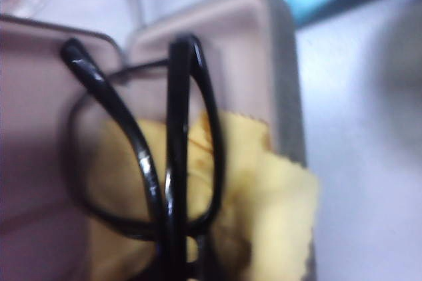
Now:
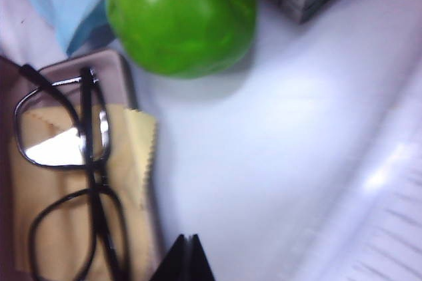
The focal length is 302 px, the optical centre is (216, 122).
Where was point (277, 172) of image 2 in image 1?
out of view
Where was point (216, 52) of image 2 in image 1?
out of view
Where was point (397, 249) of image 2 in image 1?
out of view
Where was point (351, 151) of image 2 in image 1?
out of view
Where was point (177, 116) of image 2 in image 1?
[404, 189]
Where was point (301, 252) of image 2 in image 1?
out of view
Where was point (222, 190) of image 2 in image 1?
out of view
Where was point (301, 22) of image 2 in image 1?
out of view
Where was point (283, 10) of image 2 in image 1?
out of view
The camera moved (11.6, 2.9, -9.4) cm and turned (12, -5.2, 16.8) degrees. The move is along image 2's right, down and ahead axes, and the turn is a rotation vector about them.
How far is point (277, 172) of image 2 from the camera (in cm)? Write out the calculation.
In image 1: out of view, so can't triangulate
Depth by eye ≈ 18.0 cm
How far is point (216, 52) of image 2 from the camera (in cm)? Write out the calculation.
In image 1: out of view, so can't triangulate
Depth by eye ≈ 14.5 cm
